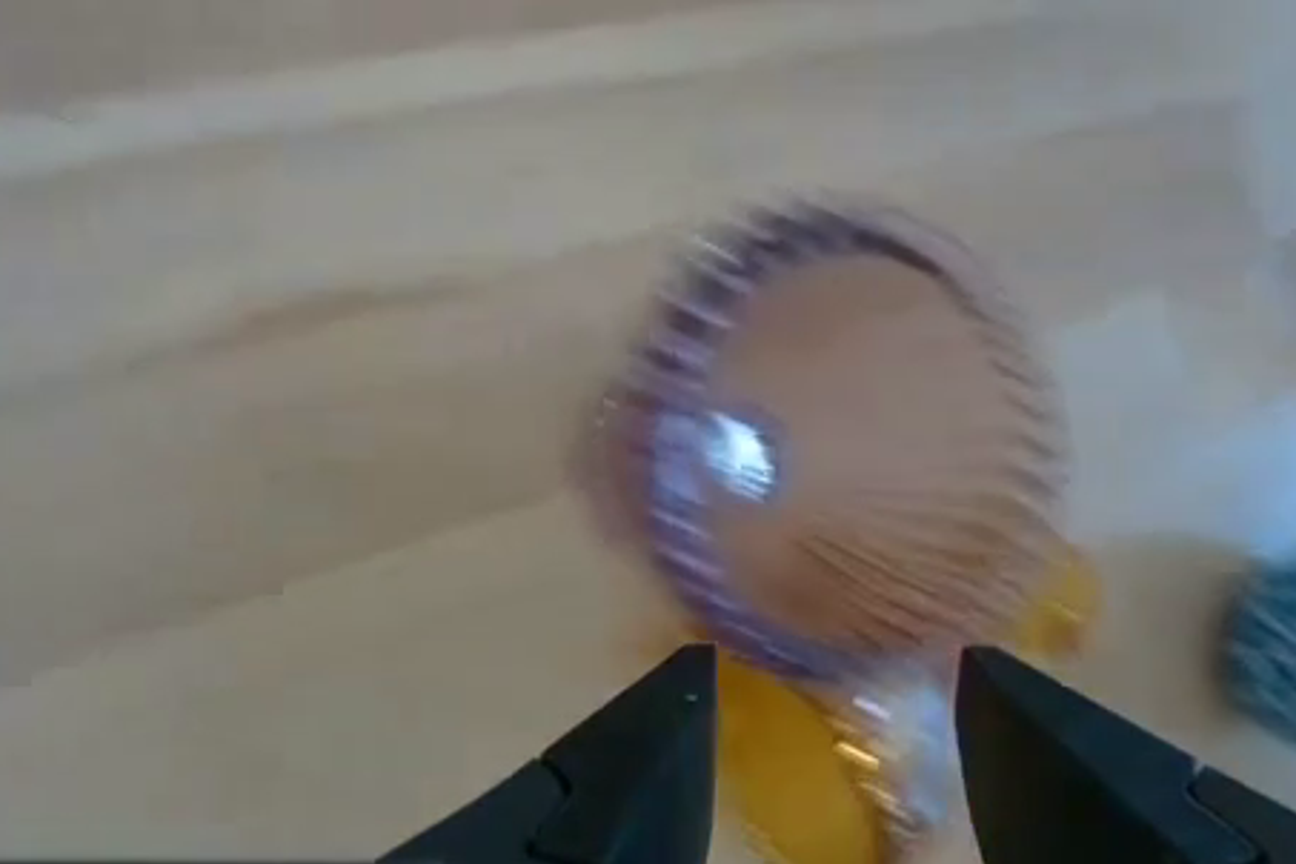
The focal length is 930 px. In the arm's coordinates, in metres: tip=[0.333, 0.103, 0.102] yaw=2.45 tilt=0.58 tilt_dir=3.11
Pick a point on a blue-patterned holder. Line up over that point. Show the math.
Blue-patterned holder: pixel (1277, 605)
Where the gripper would land: (749, 660)
Offset right in the image ≈ 0.200 m
Offset up in the image ≈ -0.007 m, after correcting for the viewing angle (in raw pixels, the point is above the landing spot)
Image right, in the arm's axes = (cos(yaw), sin(yaw)) = (cos(2.45), sin(2.45)) = (-0.770, 0.638)
Image up, in the arm's axes = (-sin(yaw), cos(yaw)) = (-0.638, -0.770)
Move = offset right · image right + offset up · image up = 0.200 · (-0.770, 0.638) + (-0.007) · (-0.638, -0.770) = (-0.150, 0.133) m
New position = tip + move = (0.333, 0.103) + (-0.150, 0.133) = (0.183, 0.236) m
Length of the move = √((-0.150)² + 0.133²) = 0.200 m
Lined up already (within 0.02 m)? 0.200 ≥ 0.02, so no
